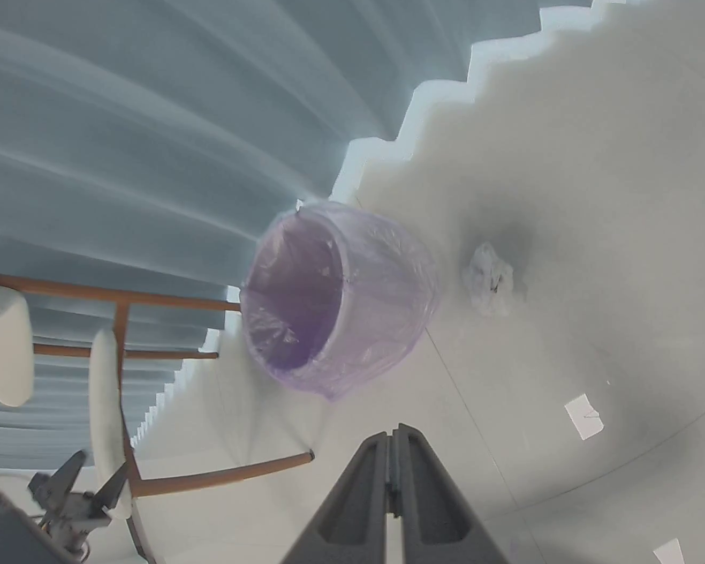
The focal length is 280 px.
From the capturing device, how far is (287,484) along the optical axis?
668mm

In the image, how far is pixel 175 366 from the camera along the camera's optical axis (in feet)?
3.598

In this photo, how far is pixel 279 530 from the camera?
0.666 m

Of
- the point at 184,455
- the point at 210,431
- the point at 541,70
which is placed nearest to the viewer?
the point at 541,70

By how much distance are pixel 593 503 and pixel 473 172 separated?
1.996ft

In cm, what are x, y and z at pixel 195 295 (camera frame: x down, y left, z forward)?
(3.7, 48.8, 81.4)

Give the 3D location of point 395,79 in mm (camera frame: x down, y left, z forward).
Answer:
(-428, -76, 504)

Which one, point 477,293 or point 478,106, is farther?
point 478,106

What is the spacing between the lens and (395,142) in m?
0.596

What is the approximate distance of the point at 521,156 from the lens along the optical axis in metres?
0.413

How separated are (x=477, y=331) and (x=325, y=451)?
45.2 centimetres

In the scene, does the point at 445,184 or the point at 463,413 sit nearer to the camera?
the point at 463,413

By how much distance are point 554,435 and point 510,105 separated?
59.9 centimetres

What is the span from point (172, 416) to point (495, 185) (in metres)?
1.672

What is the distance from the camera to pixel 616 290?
291 millimetres

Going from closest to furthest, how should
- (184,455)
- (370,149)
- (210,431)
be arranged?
(370,149)
(210,431)
(184,455)

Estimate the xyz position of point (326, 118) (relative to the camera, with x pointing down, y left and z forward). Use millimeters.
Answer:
(-356, 65, 561)

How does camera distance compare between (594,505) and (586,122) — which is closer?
(594,505)

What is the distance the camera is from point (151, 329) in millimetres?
783

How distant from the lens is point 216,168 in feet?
1.813

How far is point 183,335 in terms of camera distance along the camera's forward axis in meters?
0.880

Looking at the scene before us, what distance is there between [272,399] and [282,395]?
49 mm

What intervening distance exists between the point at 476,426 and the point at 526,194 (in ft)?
1.327
